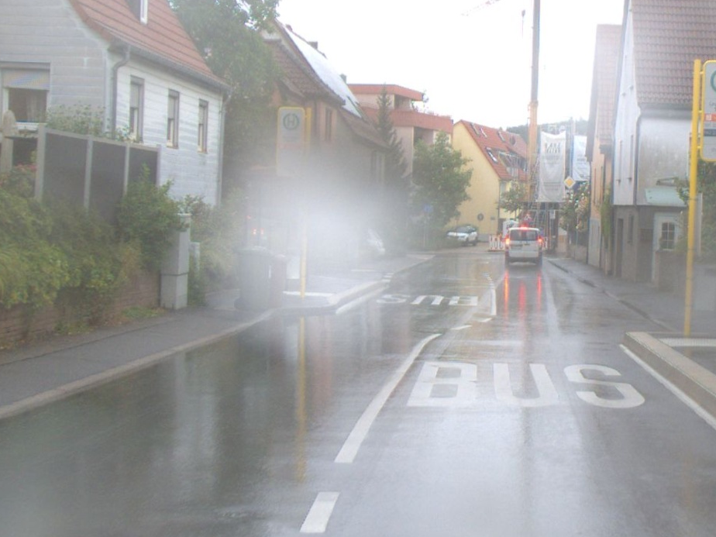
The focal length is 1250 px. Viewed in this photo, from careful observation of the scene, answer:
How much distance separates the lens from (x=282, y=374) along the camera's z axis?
23215 millimetres

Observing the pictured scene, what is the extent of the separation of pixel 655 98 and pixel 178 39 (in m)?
14.9

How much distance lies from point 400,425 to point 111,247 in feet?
30.5

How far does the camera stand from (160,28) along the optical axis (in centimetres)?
3164

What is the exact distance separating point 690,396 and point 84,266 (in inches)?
424

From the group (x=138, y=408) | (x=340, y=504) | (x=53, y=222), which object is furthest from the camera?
(x=138, y=408)

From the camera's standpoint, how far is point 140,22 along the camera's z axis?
2965 cm

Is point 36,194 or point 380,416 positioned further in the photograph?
point 36,194

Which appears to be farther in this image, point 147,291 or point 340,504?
point 147,291

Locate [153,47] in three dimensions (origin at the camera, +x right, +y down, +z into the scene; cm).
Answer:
(-454, -471, 2849)

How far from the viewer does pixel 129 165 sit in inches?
805

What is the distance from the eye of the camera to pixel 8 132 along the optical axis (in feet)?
82.8

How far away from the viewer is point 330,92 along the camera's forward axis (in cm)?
5445

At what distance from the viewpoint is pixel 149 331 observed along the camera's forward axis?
58.3ft

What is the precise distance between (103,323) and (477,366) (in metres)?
6.14

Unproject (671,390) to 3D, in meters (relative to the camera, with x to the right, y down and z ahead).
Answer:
(2.09, 0.78, 8.21)

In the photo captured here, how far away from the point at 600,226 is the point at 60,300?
41.0 meters

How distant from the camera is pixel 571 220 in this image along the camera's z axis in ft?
247

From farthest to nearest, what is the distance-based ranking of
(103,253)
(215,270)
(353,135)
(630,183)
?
(353,135)
(630,183)
(215,270)
(103,253)

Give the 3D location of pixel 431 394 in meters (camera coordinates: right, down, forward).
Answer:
(0.71, 1.15, 12.09)

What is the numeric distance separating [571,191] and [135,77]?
166ft

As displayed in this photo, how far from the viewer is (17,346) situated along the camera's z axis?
15.1 metres

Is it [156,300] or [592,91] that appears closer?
[156,300]
